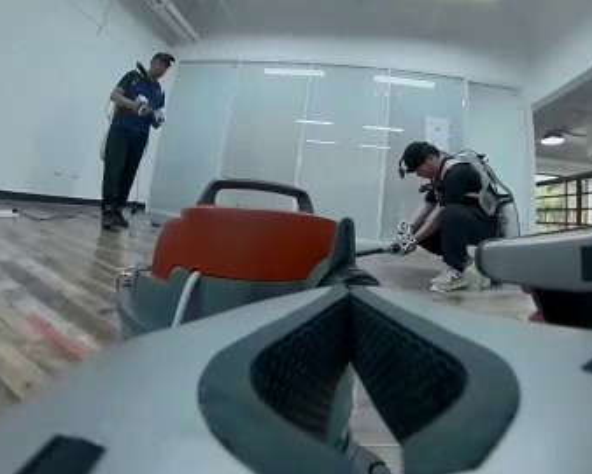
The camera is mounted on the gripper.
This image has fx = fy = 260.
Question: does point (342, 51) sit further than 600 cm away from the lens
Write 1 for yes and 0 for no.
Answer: 0

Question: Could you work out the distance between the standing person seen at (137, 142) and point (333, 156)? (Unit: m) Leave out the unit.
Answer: 2.190

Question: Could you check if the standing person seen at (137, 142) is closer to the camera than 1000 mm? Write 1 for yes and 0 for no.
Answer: 0

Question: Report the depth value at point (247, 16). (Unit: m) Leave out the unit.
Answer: 3.125

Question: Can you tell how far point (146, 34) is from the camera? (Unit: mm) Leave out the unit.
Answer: 2890

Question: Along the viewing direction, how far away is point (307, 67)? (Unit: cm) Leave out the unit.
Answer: 304.2

